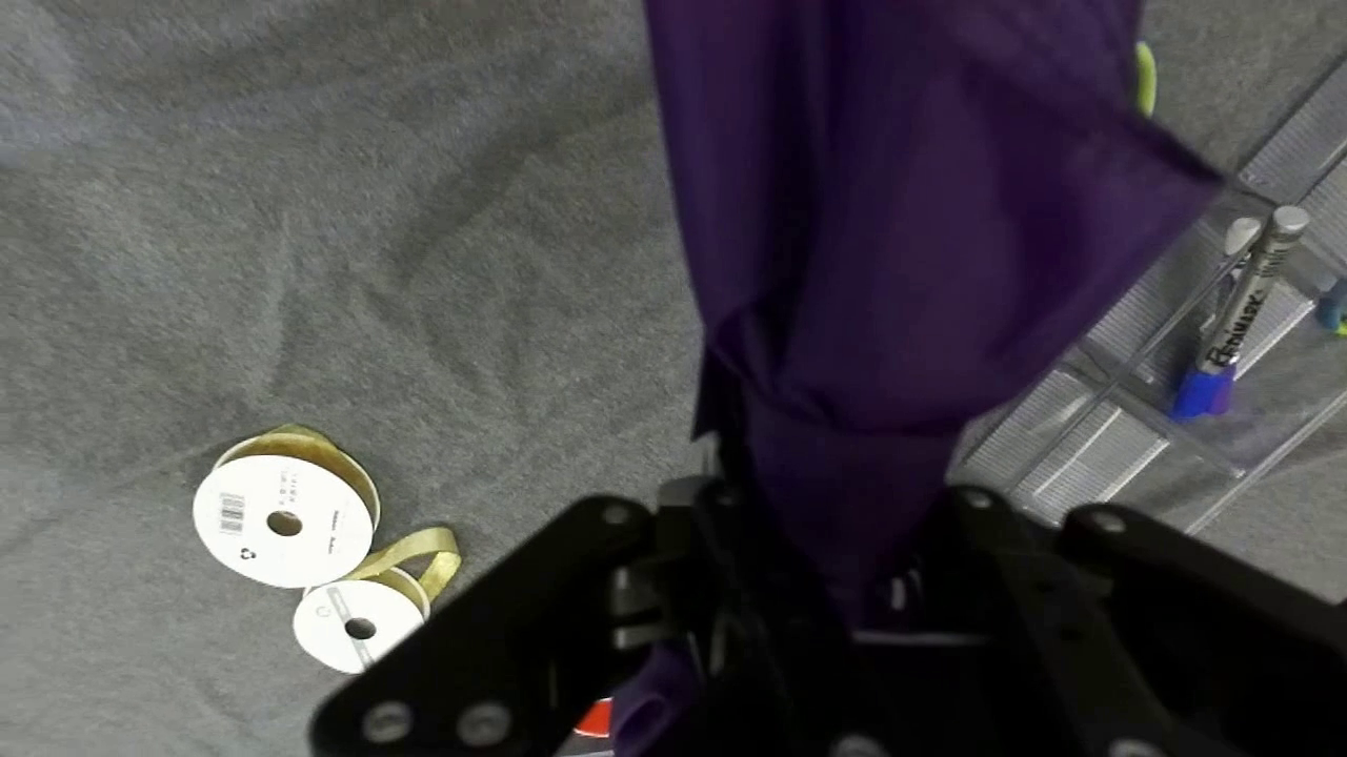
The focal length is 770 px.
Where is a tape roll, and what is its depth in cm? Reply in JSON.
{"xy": [287, 495], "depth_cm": 46.9}
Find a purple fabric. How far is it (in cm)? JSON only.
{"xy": [932, 187], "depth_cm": 11.9}
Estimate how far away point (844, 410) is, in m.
0.13
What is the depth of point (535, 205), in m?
0.40
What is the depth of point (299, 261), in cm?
40.4
